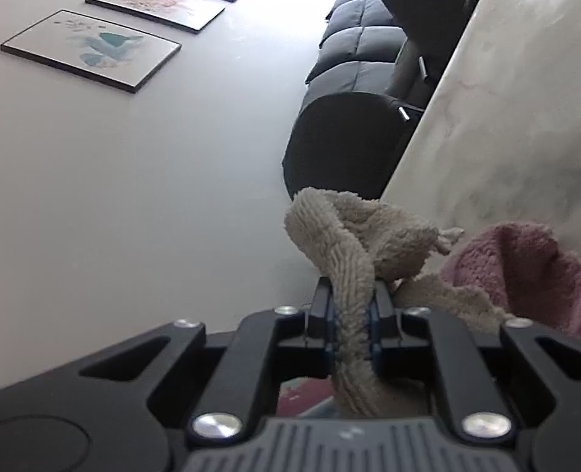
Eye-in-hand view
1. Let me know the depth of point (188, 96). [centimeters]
168.2 centimeters
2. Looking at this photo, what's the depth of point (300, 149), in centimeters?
120.8 centimeters
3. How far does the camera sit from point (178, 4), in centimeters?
231.4 centimeters
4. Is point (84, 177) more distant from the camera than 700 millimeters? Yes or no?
yes
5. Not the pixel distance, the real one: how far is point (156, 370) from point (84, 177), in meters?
1.264 meters
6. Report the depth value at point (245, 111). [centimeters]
174.5 centimeters
